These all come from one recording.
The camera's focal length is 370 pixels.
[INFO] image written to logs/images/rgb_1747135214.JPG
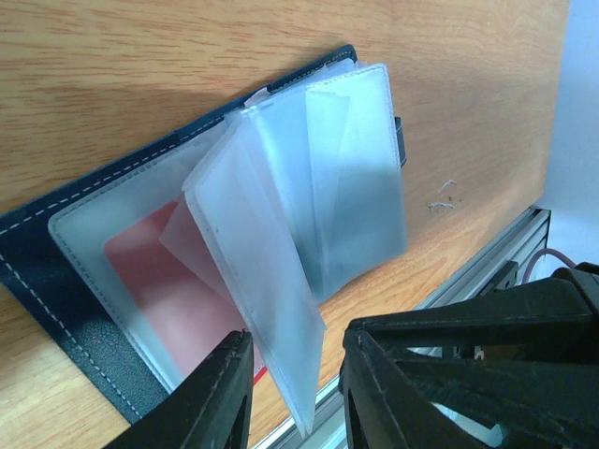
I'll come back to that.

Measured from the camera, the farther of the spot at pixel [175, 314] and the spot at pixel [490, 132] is the spot at pixel [490, 132].
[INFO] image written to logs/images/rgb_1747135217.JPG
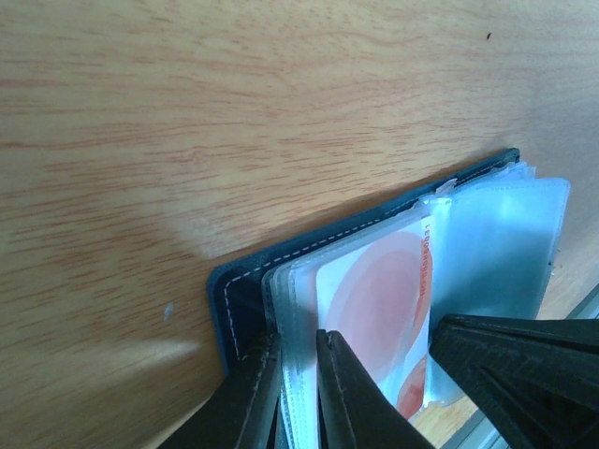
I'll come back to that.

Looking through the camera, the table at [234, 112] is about 0.078m away.
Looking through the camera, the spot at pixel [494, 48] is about 0.140m away.
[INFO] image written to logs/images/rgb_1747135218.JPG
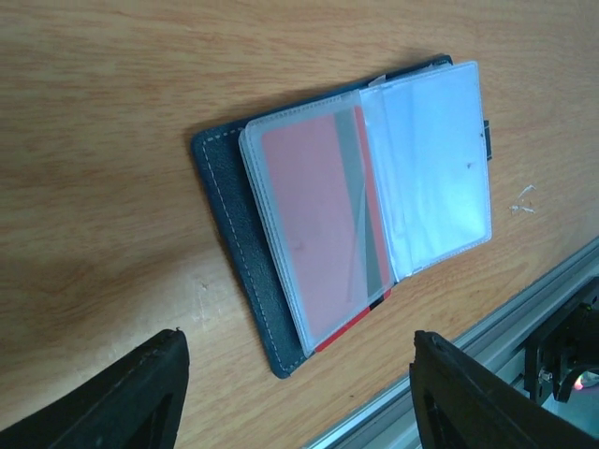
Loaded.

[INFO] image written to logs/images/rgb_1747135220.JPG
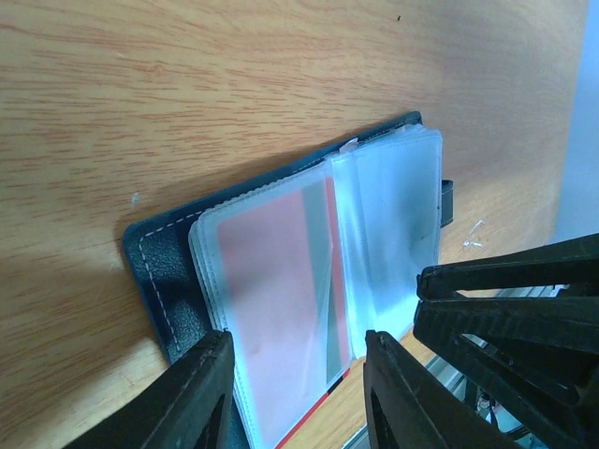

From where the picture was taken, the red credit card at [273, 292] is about 0.121m away.
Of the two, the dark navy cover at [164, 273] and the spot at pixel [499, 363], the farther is the spot at pixel [499, 363].
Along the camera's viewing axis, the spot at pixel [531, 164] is 0.390m out.
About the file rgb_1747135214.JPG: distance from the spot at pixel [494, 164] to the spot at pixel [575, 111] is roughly 0.282m
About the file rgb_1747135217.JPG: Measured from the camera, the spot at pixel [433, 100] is 0.123m away.
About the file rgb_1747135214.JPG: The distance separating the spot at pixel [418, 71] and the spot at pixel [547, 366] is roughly 0.178m.
